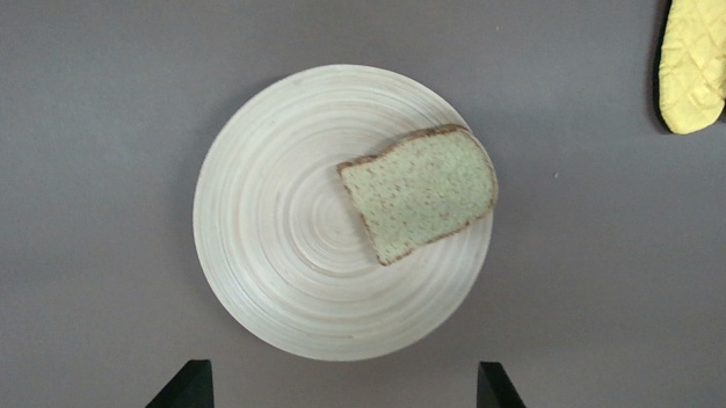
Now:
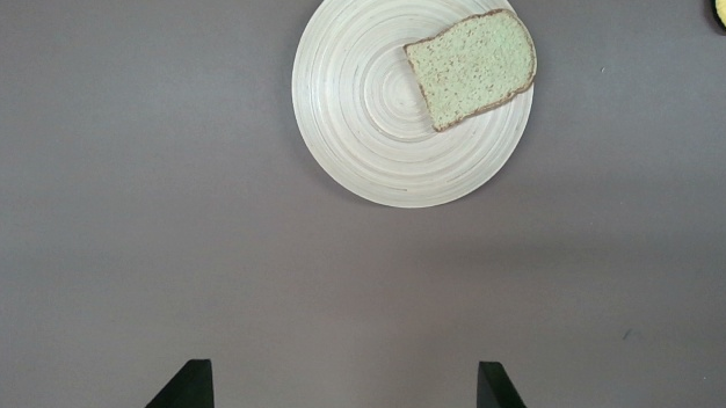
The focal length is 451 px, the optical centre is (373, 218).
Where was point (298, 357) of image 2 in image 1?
out of view
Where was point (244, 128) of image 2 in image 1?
[128, 276]
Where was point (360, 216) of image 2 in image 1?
[294, 365]
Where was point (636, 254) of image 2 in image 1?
[595, 361]
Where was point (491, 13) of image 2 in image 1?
[442, 131]
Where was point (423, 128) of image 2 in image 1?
[366, 258]
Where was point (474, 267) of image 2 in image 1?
[432, 401]
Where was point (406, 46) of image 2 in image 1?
[340, 168]
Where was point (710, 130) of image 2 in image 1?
[657, 230]
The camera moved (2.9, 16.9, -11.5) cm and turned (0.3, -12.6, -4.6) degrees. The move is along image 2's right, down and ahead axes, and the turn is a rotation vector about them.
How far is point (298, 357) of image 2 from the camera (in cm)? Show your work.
Match in image 1: out of view, so can't triangulate
Estimated depth ≈ 67.5 cm
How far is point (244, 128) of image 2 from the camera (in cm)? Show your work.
Match in image 1: (128, 276)
Lens distortion: small
Without the rotation = (128, 276) rotated by (-0.3, 12.6, 4.6) degrees = (241, 259)
Disparity in y = 259 - 128 = 131 px
Pixels from centre = 259 - 218 = 41 px
Depth = (focal length × move down - pixels from centre × move ahead) / disparity = (451 × 16.9 - 41 × (-11.5)) / 131 = (7621.9 - (-471.5)) / 131 = 8093.4 / 131 = 61.8 cm
